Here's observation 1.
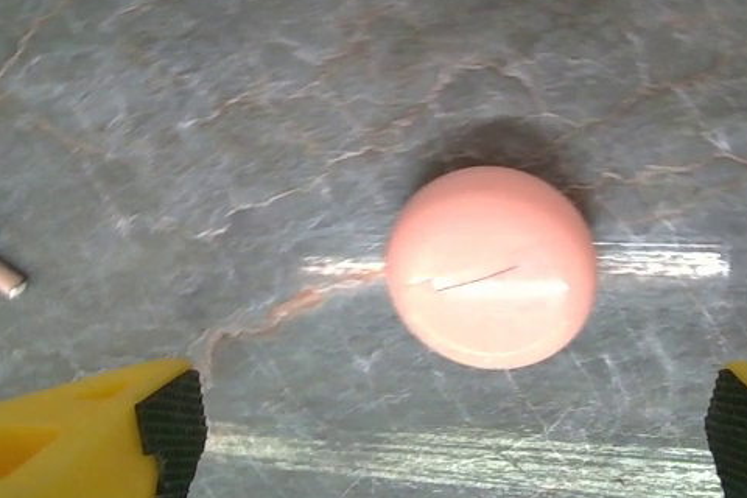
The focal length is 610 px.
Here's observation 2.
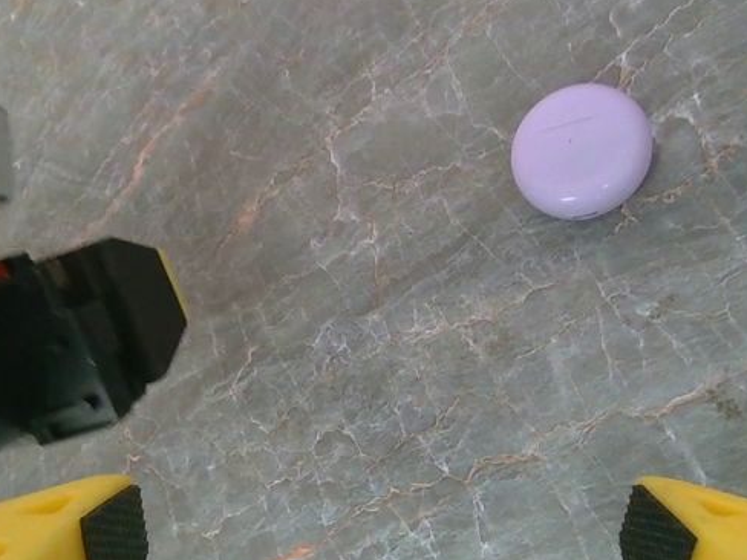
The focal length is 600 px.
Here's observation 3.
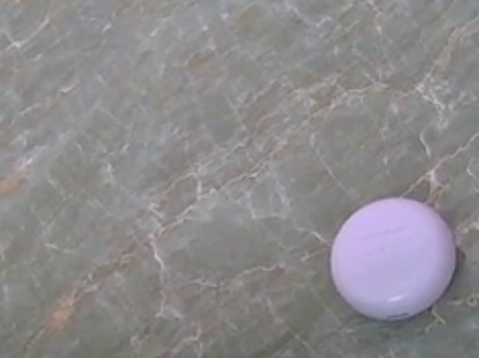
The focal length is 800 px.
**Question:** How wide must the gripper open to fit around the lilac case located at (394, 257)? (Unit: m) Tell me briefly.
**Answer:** About 0.048 meters, judging by the image.

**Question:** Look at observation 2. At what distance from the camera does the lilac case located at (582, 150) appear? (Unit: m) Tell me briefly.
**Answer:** Looks like 0.207 meters.

